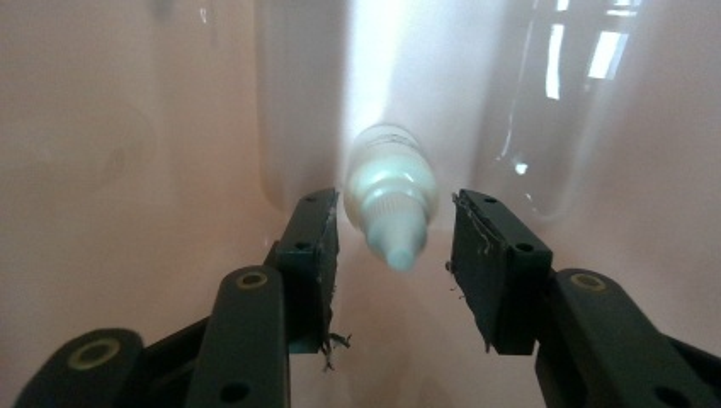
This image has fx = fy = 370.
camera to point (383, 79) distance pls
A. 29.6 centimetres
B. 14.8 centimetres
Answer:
B
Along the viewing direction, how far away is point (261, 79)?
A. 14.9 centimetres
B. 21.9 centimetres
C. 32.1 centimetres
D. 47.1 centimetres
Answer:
A
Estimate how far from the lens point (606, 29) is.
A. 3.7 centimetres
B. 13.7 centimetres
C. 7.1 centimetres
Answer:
B
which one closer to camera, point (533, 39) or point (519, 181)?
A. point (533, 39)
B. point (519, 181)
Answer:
A
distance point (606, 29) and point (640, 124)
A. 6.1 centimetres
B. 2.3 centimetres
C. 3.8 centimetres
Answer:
C
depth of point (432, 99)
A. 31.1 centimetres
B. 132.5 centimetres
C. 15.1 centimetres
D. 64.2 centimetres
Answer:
C
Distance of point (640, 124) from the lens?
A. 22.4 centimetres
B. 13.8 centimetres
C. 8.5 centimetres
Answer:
B
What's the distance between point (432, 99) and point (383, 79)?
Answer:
2.2 centimetres
